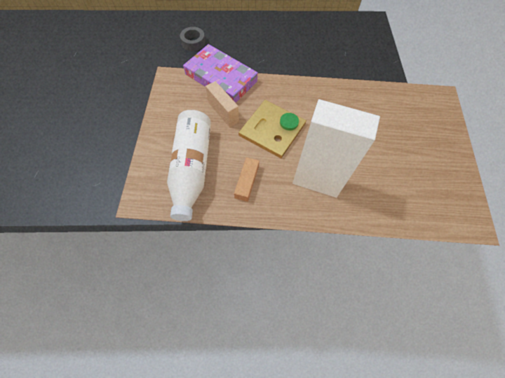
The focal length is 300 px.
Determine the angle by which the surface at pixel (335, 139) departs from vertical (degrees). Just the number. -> 0
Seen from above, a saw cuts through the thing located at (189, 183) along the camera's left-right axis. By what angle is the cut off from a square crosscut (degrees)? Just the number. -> 0
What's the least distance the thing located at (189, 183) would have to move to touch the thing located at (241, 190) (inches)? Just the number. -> 2
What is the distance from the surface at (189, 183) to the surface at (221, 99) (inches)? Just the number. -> 7
